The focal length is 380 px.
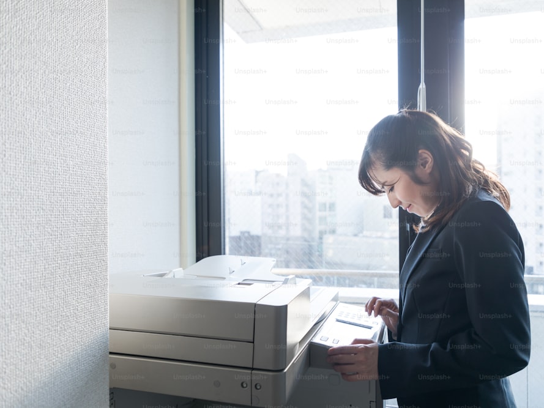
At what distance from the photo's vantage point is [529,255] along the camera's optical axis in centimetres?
155

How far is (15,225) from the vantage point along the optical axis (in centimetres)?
51

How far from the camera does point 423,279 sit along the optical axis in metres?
1.00

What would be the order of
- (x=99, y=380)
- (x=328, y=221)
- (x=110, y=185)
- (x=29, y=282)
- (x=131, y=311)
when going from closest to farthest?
1. (x=29, y=282)
2. (x=99, y=380)
3. (x=131, y=311)
4. (x=110, y=185)
5. (x=328, y=221)

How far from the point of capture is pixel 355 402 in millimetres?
981

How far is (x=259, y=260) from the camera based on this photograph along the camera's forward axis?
54.0 inches

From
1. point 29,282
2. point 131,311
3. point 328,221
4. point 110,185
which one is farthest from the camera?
point 328,221

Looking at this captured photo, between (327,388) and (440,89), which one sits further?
(440,89)

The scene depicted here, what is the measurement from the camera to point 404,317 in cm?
108

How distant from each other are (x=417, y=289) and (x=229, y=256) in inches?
27.1

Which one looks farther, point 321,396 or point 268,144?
point 268,144

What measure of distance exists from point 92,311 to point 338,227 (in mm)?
1310

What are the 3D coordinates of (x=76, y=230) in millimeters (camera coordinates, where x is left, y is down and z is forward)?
(309, 42, 613)

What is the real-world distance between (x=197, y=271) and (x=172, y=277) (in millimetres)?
107

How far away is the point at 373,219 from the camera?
1747 millimetres

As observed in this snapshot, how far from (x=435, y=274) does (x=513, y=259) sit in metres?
0.19

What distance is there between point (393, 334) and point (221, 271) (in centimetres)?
63

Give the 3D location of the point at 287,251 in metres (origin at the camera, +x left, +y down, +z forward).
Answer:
(-0.08, 0.23, 1.89)

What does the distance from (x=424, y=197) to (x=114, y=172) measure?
115 cm

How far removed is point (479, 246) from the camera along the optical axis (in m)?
0.87

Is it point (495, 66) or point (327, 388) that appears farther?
point (495, 66)

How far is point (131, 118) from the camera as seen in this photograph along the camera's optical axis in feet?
5.26

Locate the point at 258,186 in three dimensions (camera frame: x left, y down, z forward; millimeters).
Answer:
(67, -89, 1923)
